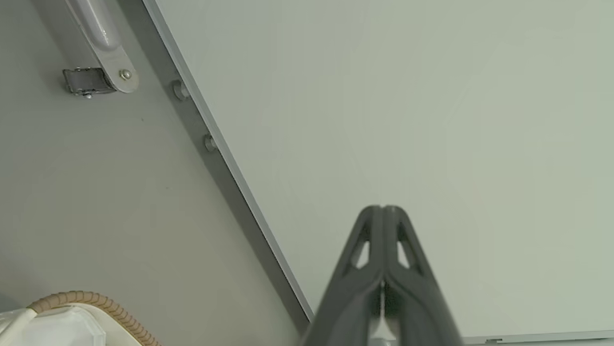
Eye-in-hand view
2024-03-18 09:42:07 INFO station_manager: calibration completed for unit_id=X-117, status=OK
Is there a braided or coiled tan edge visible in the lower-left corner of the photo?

Yes, there is.

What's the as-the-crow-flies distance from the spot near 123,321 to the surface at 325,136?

393 millimeters

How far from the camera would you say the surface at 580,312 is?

681 millimeters

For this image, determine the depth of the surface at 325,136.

660 millimeters

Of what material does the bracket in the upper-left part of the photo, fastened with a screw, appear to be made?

It appears to be metal.

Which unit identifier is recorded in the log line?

X-117

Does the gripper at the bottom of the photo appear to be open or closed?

It appears closed.

